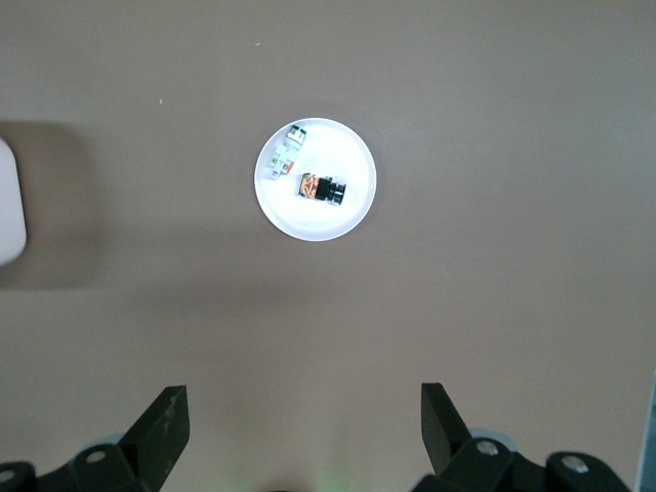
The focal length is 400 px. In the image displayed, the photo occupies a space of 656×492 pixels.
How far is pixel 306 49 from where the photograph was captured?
58.1 cm

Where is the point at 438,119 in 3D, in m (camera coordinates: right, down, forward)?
(0.165, -0.197, 0.607)

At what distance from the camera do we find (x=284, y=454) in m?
0.696

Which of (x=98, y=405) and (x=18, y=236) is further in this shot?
(x=98, y=405)

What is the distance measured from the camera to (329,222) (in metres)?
0.625

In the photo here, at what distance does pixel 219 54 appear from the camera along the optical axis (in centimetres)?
57.7

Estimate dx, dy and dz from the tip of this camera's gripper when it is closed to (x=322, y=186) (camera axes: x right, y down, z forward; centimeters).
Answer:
(-0.1, -15.1, 42.8)

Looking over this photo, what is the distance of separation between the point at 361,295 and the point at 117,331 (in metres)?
0.403

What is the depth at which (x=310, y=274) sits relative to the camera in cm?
64.1

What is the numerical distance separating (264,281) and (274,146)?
8.36 inches

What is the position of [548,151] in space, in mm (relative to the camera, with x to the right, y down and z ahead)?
(345, -153, 622)

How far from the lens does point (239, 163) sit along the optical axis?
0.606 metres

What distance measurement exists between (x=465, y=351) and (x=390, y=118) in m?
0.406

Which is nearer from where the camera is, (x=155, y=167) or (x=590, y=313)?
(x=155, y=167)

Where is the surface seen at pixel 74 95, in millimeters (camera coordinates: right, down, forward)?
(-377, -224, 578)

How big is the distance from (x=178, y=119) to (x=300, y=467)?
620mm

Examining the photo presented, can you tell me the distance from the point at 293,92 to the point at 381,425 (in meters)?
0.573

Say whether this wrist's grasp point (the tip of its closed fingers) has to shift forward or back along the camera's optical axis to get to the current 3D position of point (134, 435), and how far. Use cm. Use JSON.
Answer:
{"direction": "back", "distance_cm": 4.8}

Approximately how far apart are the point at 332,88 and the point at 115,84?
320 mm

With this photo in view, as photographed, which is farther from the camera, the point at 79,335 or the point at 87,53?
the point at 79,335

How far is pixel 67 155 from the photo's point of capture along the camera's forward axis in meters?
0.592

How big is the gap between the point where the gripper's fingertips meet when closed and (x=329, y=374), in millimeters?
532

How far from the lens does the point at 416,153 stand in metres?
0.614

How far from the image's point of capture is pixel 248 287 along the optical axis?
0.640 m

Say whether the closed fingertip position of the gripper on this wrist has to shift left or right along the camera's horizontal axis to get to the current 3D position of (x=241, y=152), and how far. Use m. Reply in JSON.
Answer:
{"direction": "left", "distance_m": 0.125}
